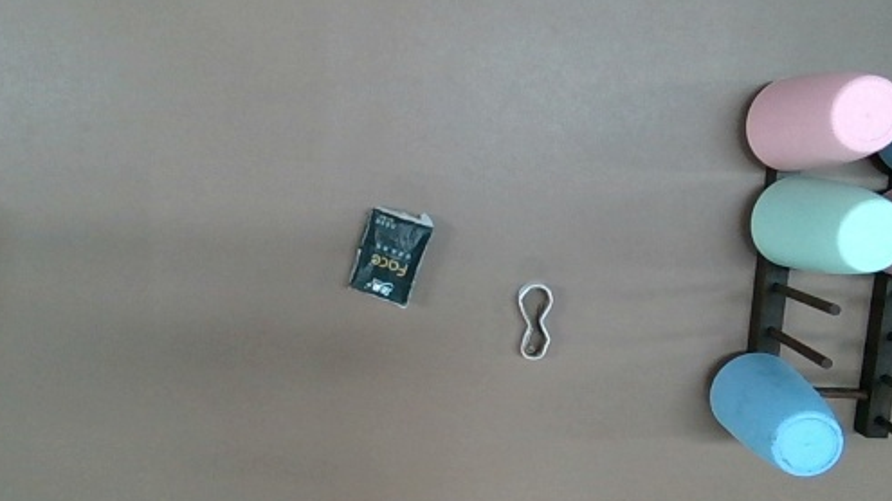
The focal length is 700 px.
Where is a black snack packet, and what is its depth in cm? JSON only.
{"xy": [393, 244], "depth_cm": 60.9}
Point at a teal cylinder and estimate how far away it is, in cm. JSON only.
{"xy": [822, 226], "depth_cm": 50.9}
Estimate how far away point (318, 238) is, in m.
0.628
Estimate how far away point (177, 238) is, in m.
0.630
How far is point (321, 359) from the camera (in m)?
0.646
